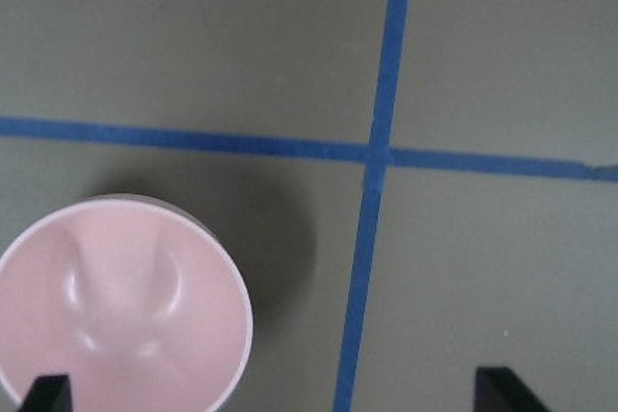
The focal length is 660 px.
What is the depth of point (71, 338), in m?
0.342
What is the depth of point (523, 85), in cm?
33.1
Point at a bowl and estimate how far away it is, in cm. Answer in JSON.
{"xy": [118, 293], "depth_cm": 34.9}
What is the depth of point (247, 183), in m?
0.340
